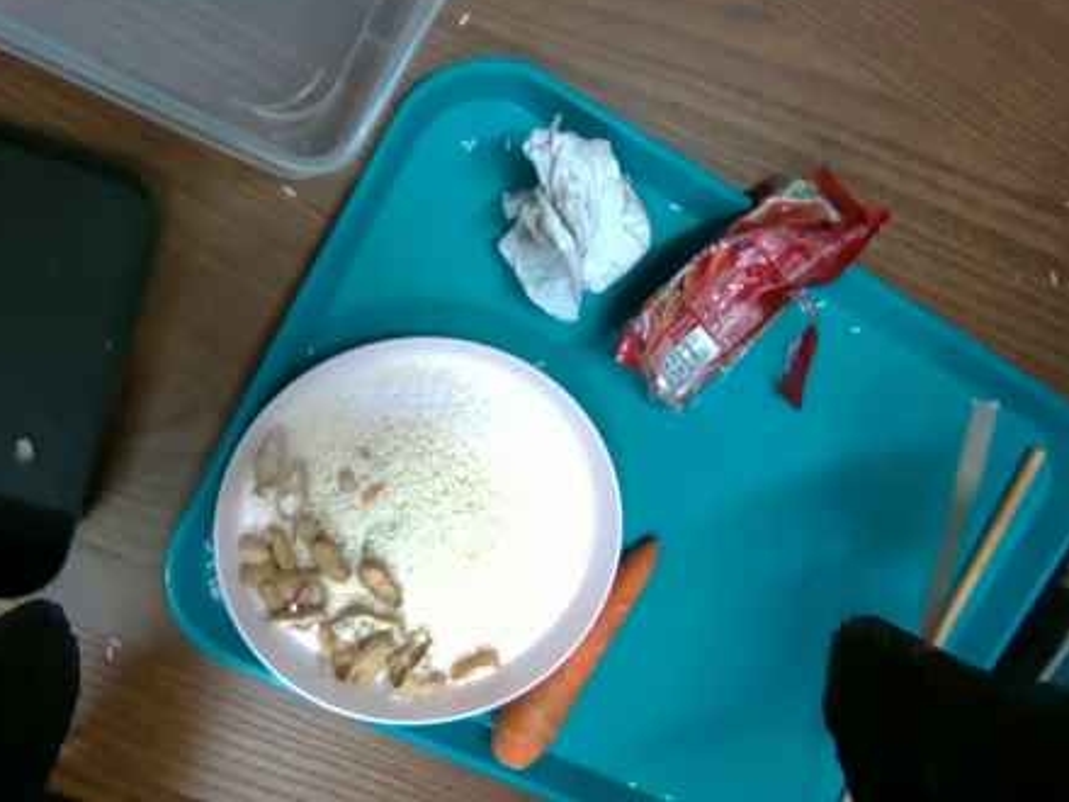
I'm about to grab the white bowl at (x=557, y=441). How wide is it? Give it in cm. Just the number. 19
